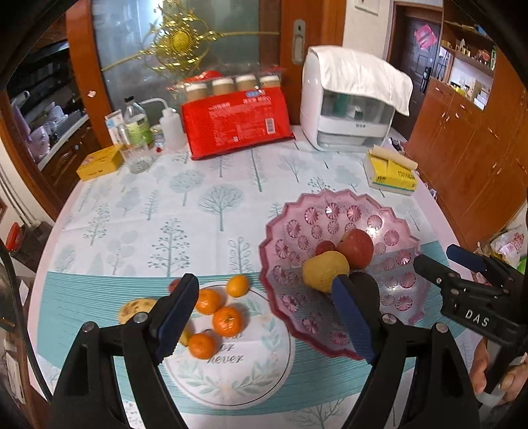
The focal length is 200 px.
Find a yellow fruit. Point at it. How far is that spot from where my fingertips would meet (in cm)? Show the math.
Where the fingertips would meet: at (262, 276), depth ≈ 13.1 cm
Yellow fruit: at (324, 268), depth ≈ 25.1 cm
Ahead = object depth - fingertip depth = 25.1 - 13.1 = 12.0 cm
Right of the fingertips ≈ 8.1 cm
Down from the fingertips ≈ 2.4 cm
Distance = sqrt(ahead^2 + right^2 + down^2) = sqrt(12.0^2 + 8.1^2 + 2.4^2) = 14.7 cm
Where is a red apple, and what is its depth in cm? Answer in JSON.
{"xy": [358, 247], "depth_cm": 27.8}
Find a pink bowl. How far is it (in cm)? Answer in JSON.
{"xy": [343, 201], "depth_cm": 34.4}
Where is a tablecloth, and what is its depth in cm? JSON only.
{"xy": [198, 211], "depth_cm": 40.1}
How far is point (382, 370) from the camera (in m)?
0.046
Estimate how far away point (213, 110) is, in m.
0.427
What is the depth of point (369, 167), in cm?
45.2
